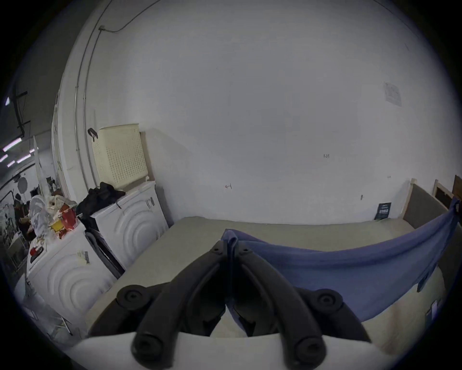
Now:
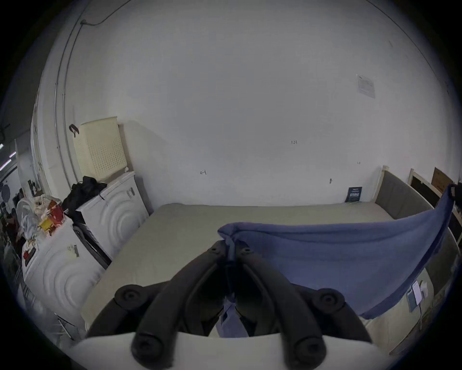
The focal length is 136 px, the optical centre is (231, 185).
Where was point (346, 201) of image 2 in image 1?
[376, 219]
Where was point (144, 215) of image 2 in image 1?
[163, 227]
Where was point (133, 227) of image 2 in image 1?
[151, 238]
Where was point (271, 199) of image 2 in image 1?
[299, 217]
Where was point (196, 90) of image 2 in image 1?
[221, 98]
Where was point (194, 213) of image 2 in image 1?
[217, 228]
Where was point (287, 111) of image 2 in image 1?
[318, 121]
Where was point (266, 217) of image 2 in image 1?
[294, 236]
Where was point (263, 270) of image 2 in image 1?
on the gripper
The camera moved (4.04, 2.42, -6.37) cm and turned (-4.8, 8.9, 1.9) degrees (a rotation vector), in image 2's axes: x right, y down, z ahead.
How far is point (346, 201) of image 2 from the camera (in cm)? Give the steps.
In image 1: (376, 219)
Lens distortion: too large to triangulate
Estimated depth ~ 91.5 cm
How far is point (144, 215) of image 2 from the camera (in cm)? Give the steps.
In image 1: (163, 227)
Lens distortion: too large to triangulate
Estimated depth ~ 104.8 cm
